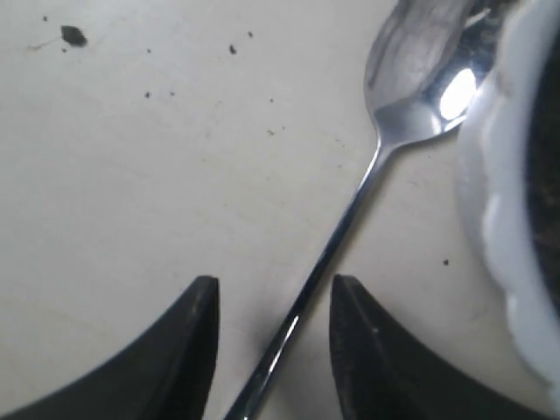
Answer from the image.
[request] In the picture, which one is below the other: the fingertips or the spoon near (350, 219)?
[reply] In the picture, the fingertips are below the spoon near (350, 219).
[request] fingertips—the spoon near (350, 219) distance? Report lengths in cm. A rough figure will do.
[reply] Close to 4 centimeters.
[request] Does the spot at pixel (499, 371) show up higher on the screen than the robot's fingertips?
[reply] No.
